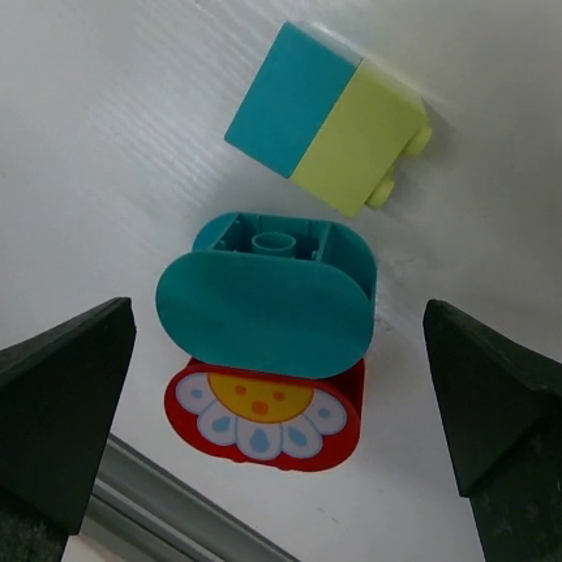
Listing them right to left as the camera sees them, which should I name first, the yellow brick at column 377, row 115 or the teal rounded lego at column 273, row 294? the yellow brick
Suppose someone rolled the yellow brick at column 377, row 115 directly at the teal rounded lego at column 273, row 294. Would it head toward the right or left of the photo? left
